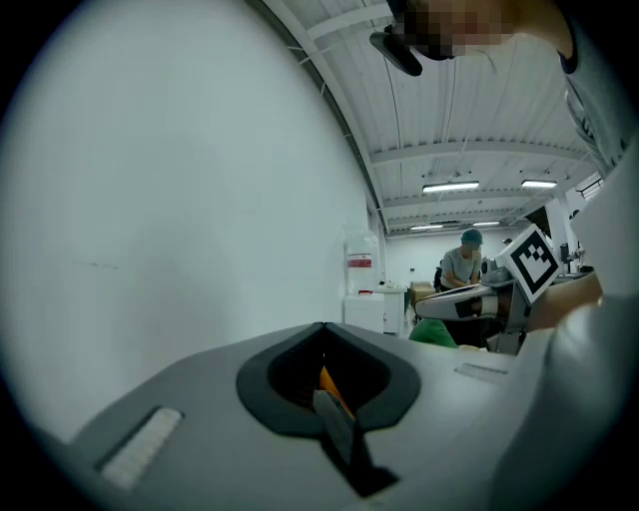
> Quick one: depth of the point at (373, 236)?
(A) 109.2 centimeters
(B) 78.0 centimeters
(A) 109.2 centimeters
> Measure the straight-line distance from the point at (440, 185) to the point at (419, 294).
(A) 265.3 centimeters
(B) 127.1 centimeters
(A) 265.3 centimeters
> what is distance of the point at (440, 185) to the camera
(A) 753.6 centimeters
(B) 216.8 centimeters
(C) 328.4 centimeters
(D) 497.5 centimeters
(B) 216.8 centimeters
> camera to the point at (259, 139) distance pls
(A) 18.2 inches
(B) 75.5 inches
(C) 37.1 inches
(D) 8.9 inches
(A) 18.2 inches
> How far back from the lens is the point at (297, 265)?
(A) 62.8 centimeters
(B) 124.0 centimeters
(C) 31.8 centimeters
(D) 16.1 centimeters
(A) 62.8 centimeters
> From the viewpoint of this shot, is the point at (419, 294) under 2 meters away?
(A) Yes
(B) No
(B) No
